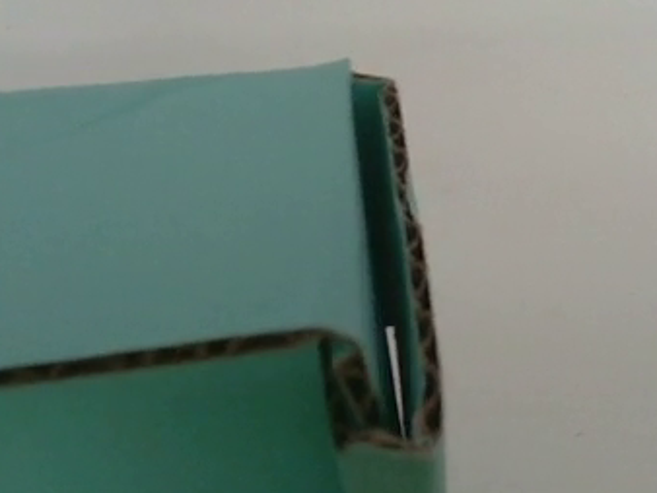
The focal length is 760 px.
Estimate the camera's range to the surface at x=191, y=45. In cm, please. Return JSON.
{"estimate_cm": 23.6}

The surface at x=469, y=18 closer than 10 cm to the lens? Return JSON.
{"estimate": false}

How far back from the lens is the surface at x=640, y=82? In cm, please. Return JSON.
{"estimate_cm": 21.3}

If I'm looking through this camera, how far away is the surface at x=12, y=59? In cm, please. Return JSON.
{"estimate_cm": 24.1}

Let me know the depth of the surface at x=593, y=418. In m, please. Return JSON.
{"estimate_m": 0.175}

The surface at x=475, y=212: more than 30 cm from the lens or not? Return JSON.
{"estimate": false}

